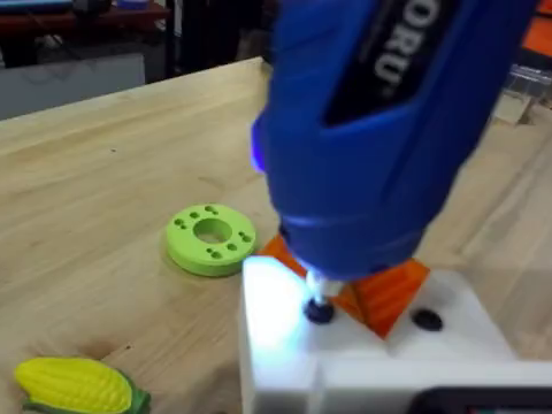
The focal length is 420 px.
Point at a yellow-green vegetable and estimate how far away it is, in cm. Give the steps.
Position in the image: (73, 385)
Opposite edges: (21, 385), (133, 385)
Size in the image = 133 − 21 = 112 px
Physical size ≈ 7.4 cm
Distance from the camera = focal length × physical size / size in the image = 420 × 7.4 / 112 = 27.8 cm
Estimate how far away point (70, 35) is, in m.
1.418
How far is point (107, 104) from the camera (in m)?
0.654
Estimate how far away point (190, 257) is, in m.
0.380
